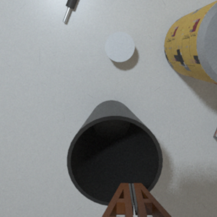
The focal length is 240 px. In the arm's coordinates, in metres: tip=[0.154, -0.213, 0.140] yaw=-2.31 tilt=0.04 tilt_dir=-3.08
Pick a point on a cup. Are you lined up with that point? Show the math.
Cup: pixel (113, 153)
Where the gripper would land: (117, 115)
Offset right in the picture ≈ -0.007 m
Offset up in the picture ≈ -0.034 m
Picture right, in the arm's axes = (cos(yaw), sin(yaw)) = (cos(-2.31), sin(-2.31)) = (-0.674, -0.739)
Picture up, in the arm's axes = (-sin(yaw), cos(yaw)) = (0.739, -0.674)
Move = offset right × picture right + offset up × picture up = -0.007 × (-0.674, -0.739) + (-0.034) × (0.739, -0.674) = (-0.020, 0.028) m
Target = tip + move = (0.154, -0.213) + (-0.020, 0.028) = (0.134, -0.185) m
Length of the move = √((-0.020)² + 0.028²) = 0.034 m
Lined up (within 0.02 m)? 0.034 ≥ 0.02, so no
